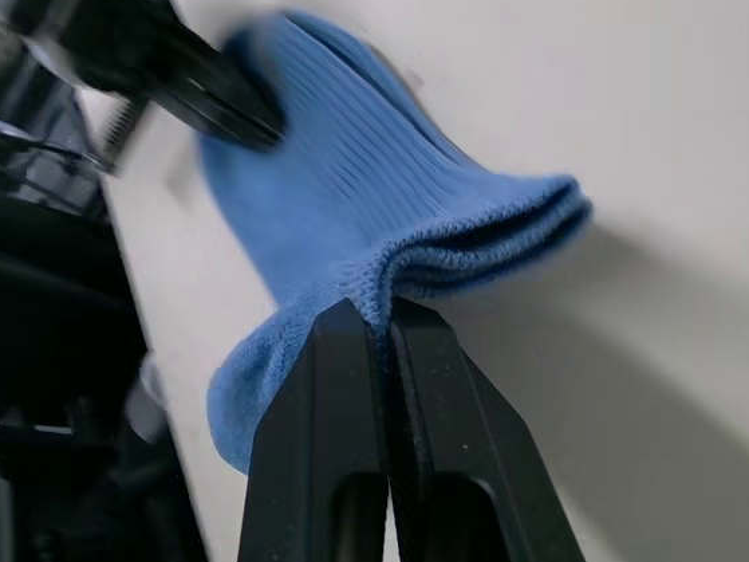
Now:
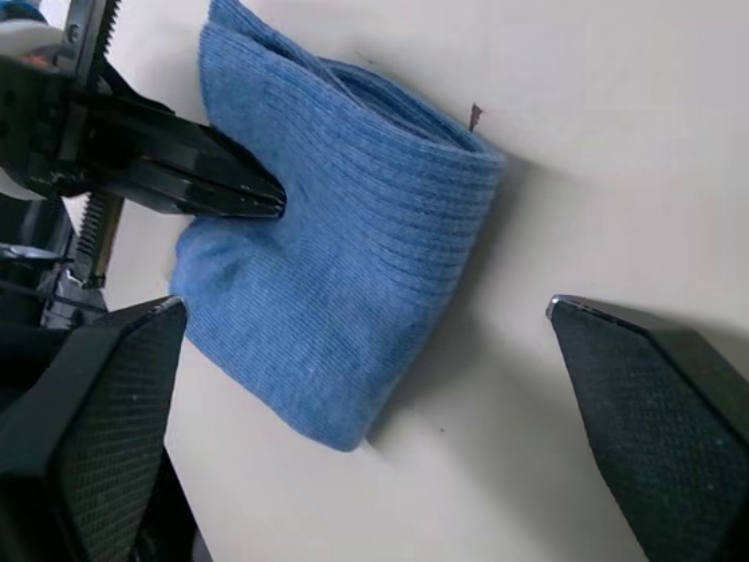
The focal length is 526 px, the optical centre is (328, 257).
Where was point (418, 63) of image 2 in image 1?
[403, 37]
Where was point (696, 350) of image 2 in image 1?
on the gripper
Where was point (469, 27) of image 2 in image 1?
[444, 20]
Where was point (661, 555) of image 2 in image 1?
on the gripper
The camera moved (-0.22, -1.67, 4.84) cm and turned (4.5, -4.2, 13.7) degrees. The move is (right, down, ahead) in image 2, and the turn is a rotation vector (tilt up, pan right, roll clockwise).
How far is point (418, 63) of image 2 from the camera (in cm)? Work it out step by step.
Same point in image 1: (403, 37)
Lens distortion: small
With the camera's turn undone = (403, 37) rotated by (-4.5, 4.2, -13.7) degrees = (391, 66)
Parallax in x = 391 − 418 = -27 px
Pixels from centre = 391 − 328 = 63 px
Depth = (focal length × move right − pixels from centre × move ahead) ÷ parallax = (526 × (-0.22) − 63 × 4.84) ÷ (-27) = (-115.72 − 304.92) ÷ (-27) = -420.64 ÷ (-27) = 15.6 cm
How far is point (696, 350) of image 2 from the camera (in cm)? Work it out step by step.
Same point in image 1: it moves with the camera, so can't triangulate
Depth ≈ 7.1 cm
